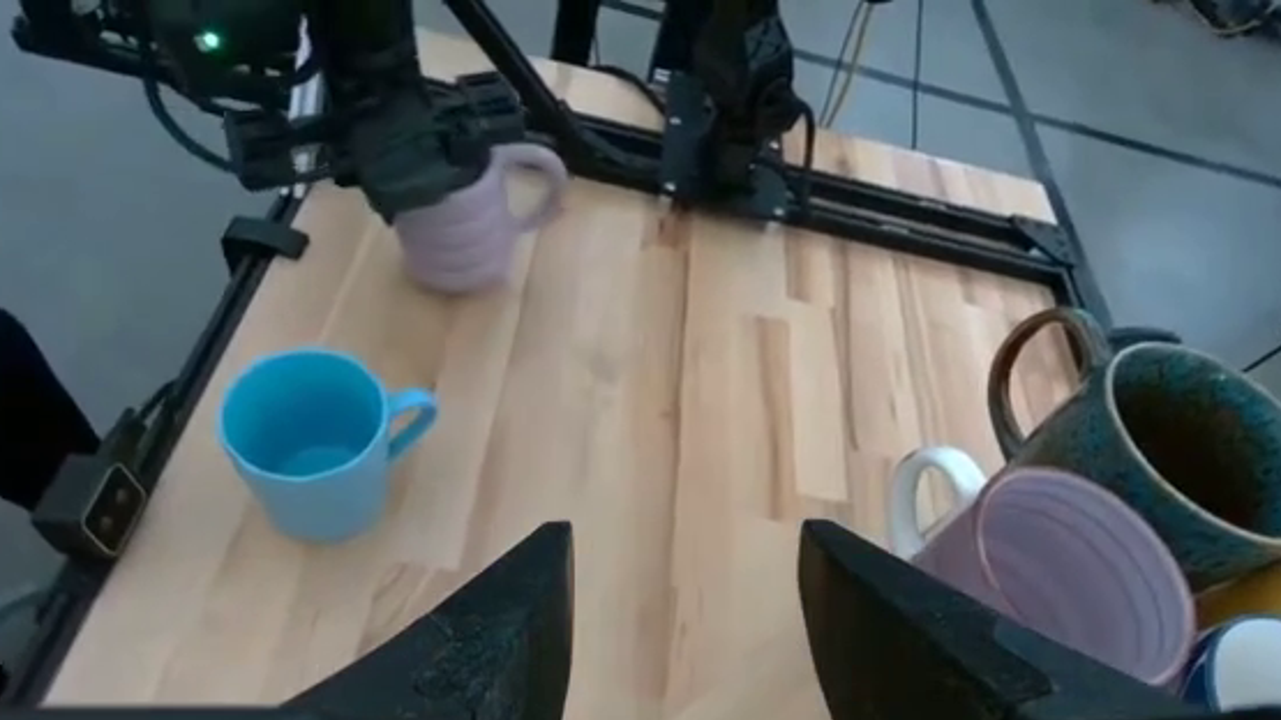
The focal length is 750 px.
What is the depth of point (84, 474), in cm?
40.6
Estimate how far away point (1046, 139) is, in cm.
285.6
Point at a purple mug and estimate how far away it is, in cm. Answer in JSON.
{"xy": [1042, 545], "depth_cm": 31.5}
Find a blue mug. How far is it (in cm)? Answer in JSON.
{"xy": [310, 411], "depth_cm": 46.2}
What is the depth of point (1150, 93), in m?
3.276
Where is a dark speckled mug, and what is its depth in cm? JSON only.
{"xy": [1171, 430], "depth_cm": 35.4}
